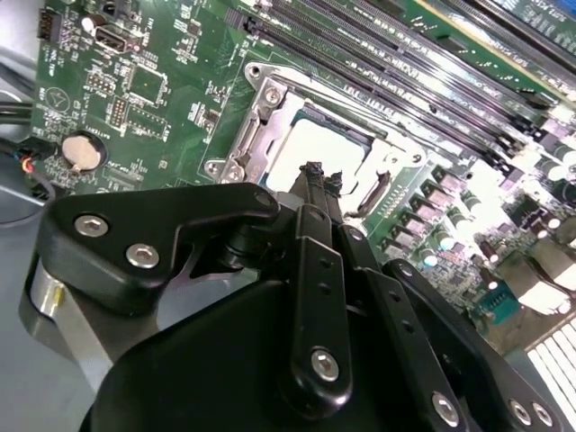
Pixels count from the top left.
- The surface at (193,202) from the surface at (337,118), distance (millimetres)? Leave out the unit.
= 106
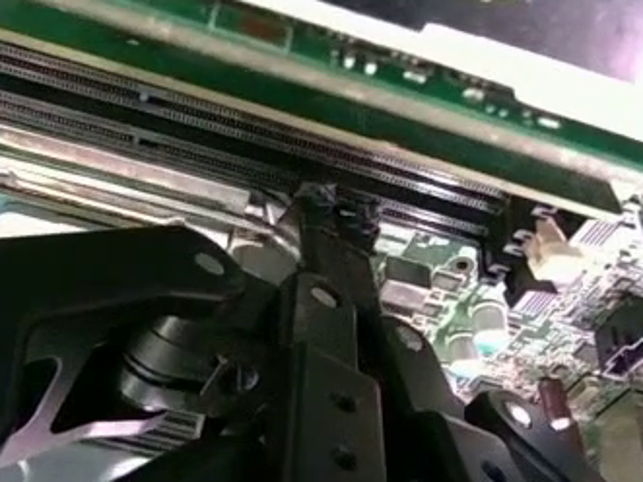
- The surface at (94,187) from the surface at (537,428), distance (millimetres)? Leave out the unit.
= 95
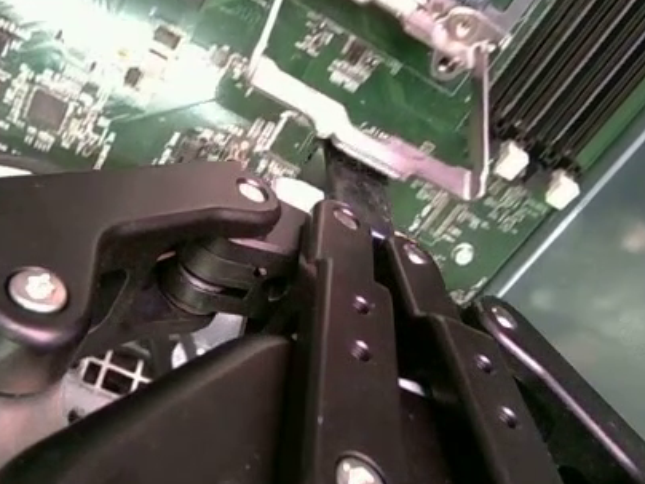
- The surface at (334,77) from the surface at (165,37), distance (millimetres)? Leave out the unit.
= 52
